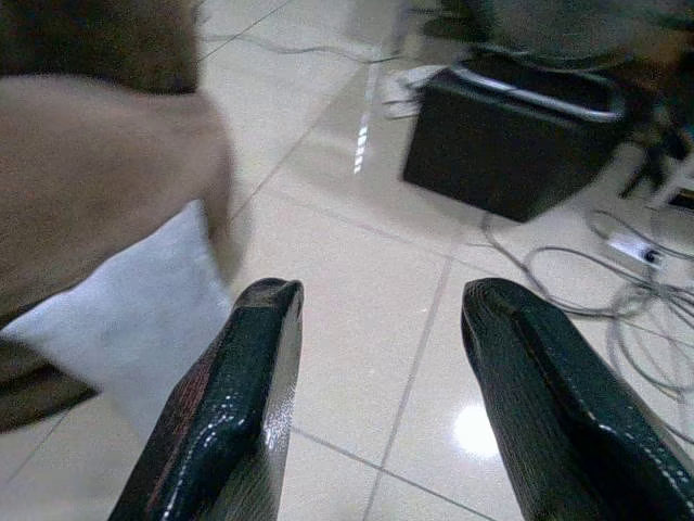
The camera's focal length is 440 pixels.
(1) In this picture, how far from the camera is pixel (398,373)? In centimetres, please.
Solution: 89.2
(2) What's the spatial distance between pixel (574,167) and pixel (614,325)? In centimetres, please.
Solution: 38.6
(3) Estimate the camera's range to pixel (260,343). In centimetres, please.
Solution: 6.6
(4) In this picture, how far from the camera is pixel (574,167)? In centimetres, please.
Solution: 108.8
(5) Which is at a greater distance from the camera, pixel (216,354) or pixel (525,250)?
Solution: pixel (525,250)
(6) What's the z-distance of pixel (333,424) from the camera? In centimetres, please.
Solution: 82.2
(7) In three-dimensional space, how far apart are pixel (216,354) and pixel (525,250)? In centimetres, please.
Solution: 115.9
